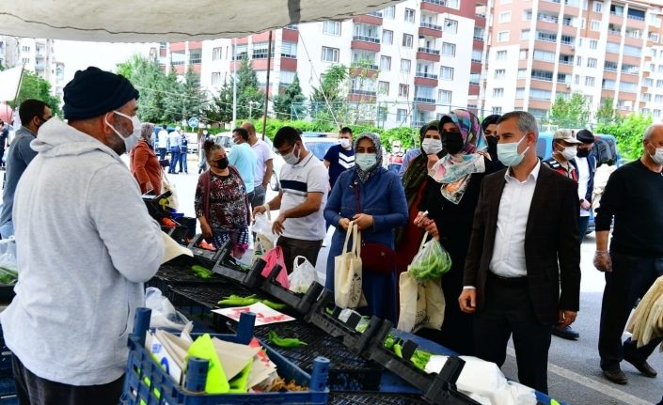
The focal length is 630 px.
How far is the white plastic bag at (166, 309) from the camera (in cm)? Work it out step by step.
Opposite edges: (145, 289), (183, 329)
True span: about 21.9 cm
Span in pixels = sqrt((183 - 145)^2 + (329 - 289)^2) = 55 px
Depth = focal length * true span / span in pixels = 630 * 21.9 / 55 = 250.9 cm
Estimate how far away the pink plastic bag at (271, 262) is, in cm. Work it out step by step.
Opposite edges: (275, 246), (286, 288)
True span: about 31.0 cm
Span in pixels = sqrt((286 - 275)^2 + (288 - 246)^2) = 43 px
Depth = focal length * true span / span in pixels = 630 * 31.0 / 43 = 454.2 cm
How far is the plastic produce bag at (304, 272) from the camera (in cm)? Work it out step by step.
Opposite edges: (302, 256), (302, 293)
True span: about 23.2 cm
Span in pixels = 293 - 256 = 37 px
Depth = focal length * true span / span in pixels = 630 * 23.2 / 37 = 395.0 cm
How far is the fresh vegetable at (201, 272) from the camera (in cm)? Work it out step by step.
Opposite edges: (190, 267), (211, 276)
True span: about 12.5 cm
Span in pixels = sqrt((211 - 190)^2 + (276 - 267)^2) = 23 px
Depth = focal length * true span / span in pixels = 630 * 12.5 / 23 = 342.4 cm
